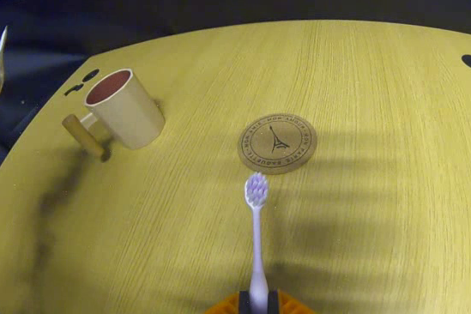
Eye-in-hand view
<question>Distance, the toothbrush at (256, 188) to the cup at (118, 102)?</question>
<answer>Straight line: 24.2 cm.</answer>
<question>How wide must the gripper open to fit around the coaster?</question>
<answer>About 9.0 cm.</answer>
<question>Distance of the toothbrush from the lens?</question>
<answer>It's 17.7 cm away.</answer>
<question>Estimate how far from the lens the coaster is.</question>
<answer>I'd estimate 32.0 cm.</answer>
